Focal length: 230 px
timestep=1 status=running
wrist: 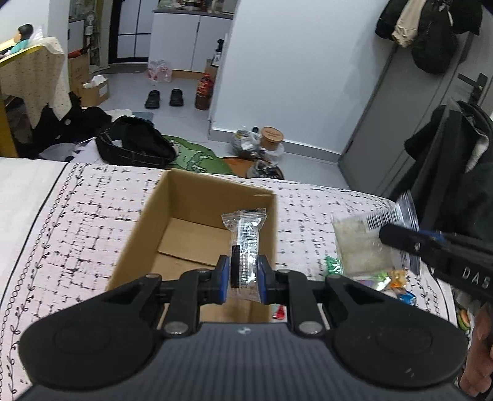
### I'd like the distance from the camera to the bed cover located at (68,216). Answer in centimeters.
31 cm.

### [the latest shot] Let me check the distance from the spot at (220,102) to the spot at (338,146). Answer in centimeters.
87 cm.

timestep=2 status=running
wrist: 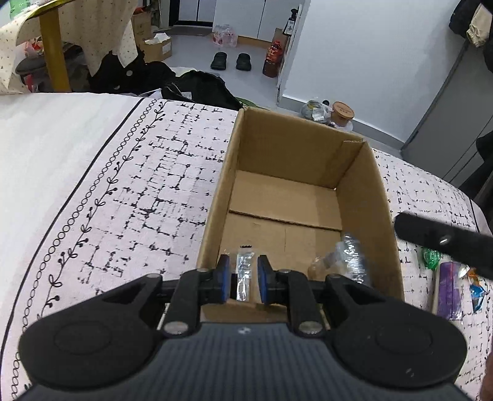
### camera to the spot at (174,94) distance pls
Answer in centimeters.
83 cm.

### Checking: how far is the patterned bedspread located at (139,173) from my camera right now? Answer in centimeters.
29 cm.

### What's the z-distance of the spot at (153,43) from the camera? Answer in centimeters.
131 cm.

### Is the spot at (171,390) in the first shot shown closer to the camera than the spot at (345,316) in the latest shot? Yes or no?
Yes.

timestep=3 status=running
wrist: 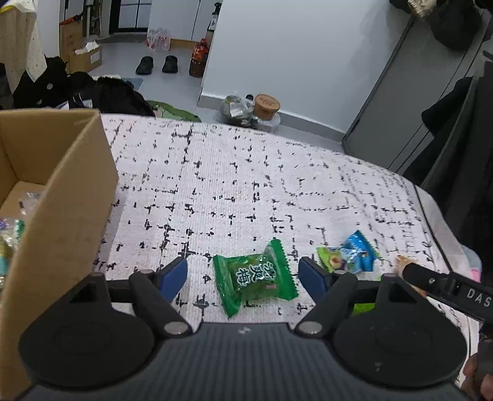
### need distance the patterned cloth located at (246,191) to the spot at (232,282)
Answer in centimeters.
11 cm.

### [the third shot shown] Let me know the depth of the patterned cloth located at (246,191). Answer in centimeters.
25 cm.

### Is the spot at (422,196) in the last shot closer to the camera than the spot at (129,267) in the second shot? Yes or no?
No.

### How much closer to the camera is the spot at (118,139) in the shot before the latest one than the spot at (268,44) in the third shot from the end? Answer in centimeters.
67 cm.

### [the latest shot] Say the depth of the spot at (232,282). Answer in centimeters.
17 cm.

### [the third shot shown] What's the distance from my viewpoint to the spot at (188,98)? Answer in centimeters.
123 cm.

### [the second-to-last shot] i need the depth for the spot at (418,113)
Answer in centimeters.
107 cm.

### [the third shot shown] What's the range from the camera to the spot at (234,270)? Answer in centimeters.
17 cm.

